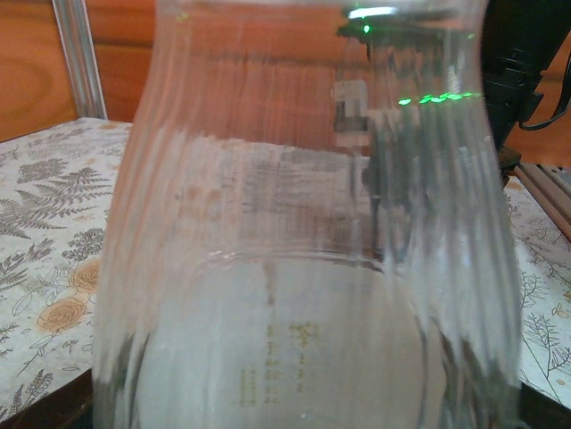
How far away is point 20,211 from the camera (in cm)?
33.0

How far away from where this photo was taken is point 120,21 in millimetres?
577

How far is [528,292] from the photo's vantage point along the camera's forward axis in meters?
0.27

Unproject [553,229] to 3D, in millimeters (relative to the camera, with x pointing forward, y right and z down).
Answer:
(357, 278, 16)

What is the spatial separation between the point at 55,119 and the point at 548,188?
0.78 meters

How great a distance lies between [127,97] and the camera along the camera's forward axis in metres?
0.64

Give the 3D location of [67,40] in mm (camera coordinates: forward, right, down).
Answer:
(592, -376, -297)

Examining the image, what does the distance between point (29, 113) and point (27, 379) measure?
1.765 ft

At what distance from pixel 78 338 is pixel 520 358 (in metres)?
0.27

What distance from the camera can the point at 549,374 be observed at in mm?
205

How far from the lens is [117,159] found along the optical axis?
0.45m

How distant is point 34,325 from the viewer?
214 mm

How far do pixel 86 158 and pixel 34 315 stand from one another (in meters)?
0.28

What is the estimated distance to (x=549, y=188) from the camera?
1.465ft

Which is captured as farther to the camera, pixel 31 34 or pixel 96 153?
pixel 31 34

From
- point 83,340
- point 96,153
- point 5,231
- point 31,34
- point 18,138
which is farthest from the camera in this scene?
point 31,34

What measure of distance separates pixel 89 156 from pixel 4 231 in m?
0.18

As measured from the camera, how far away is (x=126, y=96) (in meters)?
0.64

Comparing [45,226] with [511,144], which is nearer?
[45,226]

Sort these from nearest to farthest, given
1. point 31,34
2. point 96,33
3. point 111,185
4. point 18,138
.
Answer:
point 111,185 → point 18,138 → point 31,34 → point 96,33

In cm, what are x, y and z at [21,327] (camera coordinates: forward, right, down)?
(21.3, -16.3, 7.0)

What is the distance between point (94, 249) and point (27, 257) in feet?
0.16

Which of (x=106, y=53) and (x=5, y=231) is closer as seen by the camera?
(x=5, y=231)
